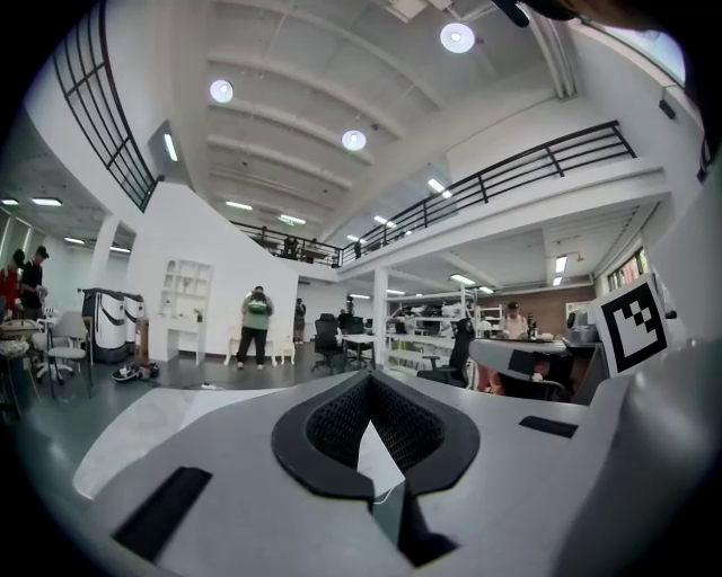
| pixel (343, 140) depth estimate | 3.2 m |
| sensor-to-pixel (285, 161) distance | 4.8 m |
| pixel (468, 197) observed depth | 2.8 m |
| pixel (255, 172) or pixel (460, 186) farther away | pixel (255, 172) |
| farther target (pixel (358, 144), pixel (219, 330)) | pixel (358, 144) |
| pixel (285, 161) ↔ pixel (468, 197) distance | 5.8 m |
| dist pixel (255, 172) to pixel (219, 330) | 6.0 m |
